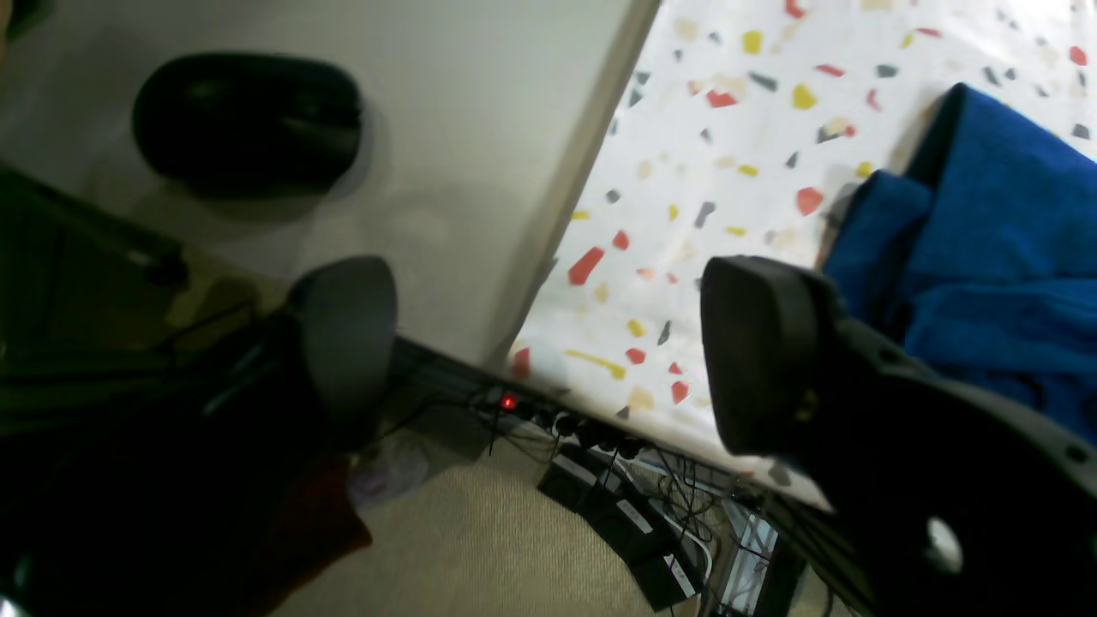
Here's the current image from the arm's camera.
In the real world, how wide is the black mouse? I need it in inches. 2.7 inches
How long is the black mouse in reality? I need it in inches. 4.1 inches
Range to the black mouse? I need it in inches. 8.4 inches
